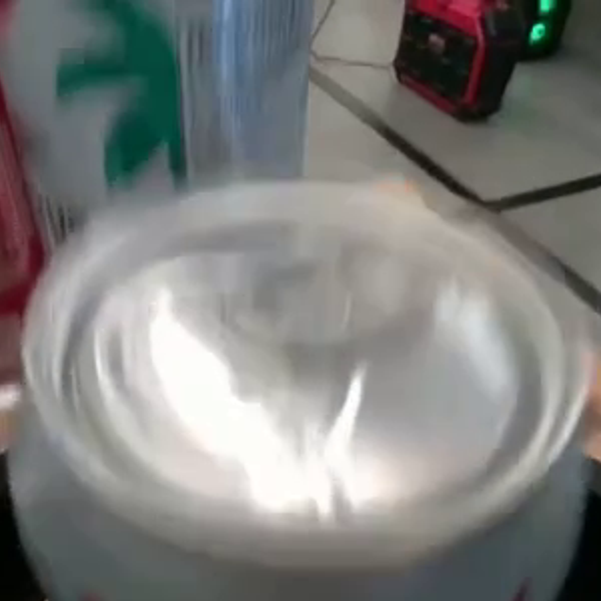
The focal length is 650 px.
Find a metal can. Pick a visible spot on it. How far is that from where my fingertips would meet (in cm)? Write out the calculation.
Where the fingertips would meet: at (275, 471), depth ~ 10.9 cm
Metal can: at (299, 483), depth ~ 6.2 cm
Forward = object depth - fingertip depth = 6.2 - 10.9 = -4.7 cm
Right of the fingertips ~ -0.2 cm
Down from the fingertips ~ -0.7 cm
Straight-line distance = sqrt(forward**2 + right**2 + down**2) = sqrt((-4.7)**2 + (-0.2)**2 + (-0.7)**2) = 4.8 cm
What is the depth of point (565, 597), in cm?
8.4
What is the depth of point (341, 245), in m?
0.079
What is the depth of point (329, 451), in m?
0.064
